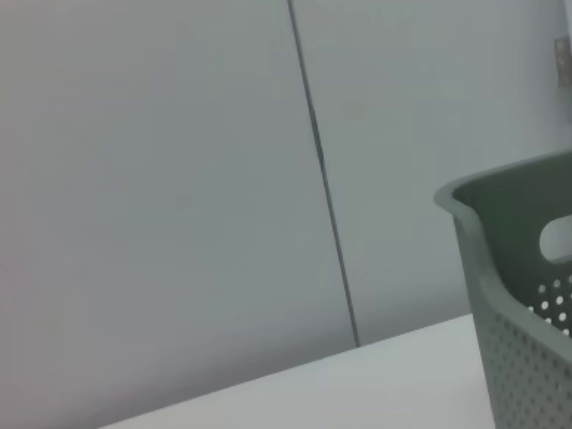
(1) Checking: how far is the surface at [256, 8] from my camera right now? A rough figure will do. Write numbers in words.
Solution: Seventy-six centimetres.
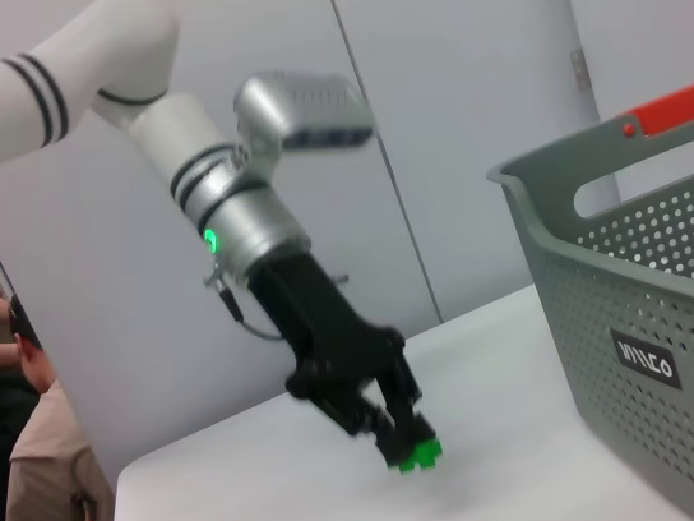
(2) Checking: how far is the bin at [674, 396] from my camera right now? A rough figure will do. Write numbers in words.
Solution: Thirty-eight centimetres.
